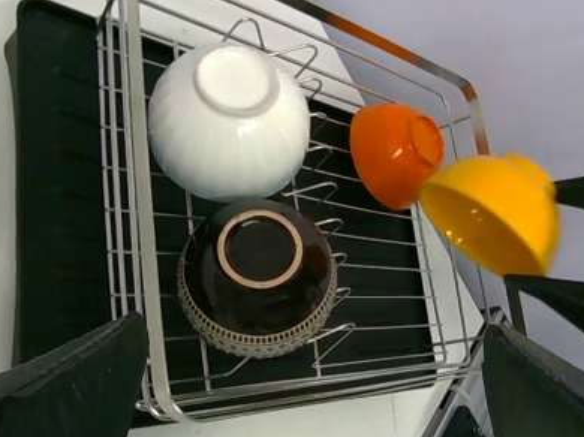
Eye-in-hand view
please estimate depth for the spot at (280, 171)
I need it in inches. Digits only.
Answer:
16.5
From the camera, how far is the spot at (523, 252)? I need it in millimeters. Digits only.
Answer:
381
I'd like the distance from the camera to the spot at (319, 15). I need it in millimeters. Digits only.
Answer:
492
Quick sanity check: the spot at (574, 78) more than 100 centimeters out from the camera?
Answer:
No
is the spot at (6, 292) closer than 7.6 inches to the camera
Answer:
No
